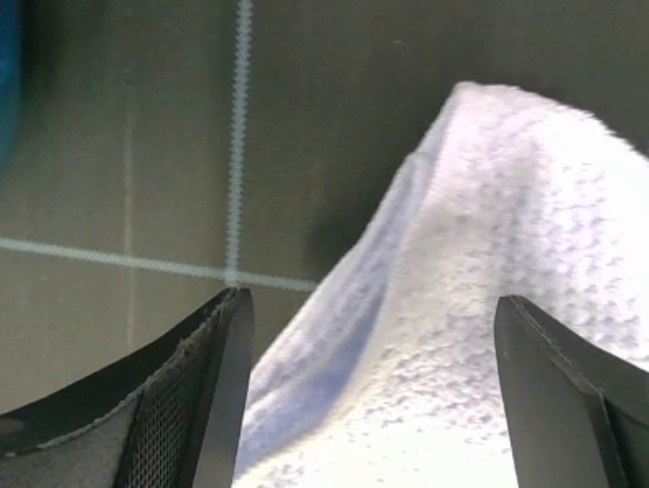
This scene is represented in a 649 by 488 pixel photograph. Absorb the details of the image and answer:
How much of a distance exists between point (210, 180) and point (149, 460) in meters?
0.101

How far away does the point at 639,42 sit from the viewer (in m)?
0.140

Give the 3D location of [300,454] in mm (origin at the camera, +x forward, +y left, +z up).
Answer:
(170, 6, -54)

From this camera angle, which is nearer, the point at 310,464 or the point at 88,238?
the point at 310,464

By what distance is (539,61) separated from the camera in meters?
0.147

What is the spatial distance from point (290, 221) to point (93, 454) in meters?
0.107

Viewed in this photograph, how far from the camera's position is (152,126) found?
17.8cm

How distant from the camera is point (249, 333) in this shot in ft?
0.496

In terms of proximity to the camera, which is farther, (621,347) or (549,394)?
(621,347)

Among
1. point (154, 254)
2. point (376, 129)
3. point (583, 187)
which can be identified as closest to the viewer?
point (583, 187)

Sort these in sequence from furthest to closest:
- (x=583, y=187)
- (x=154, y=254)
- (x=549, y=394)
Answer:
(x=154, y=254) → (x=583, y=187) → (x=549, y=394)

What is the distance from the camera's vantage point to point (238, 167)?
0.571ft

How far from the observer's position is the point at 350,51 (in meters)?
0.159

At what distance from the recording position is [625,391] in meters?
0.084

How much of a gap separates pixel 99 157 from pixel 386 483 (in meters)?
0.117

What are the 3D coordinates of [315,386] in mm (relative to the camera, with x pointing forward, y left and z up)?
(166, 2, -36)

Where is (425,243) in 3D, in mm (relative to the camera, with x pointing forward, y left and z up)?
(153, -24, 0)

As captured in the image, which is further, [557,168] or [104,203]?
[104,203]

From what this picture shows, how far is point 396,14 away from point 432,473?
0.376 ft

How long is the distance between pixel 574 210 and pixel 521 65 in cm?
3.7

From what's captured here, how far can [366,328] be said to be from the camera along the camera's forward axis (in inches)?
6.32

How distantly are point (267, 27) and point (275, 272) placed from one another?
6.4cm

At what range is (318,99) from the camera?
164 millimetres
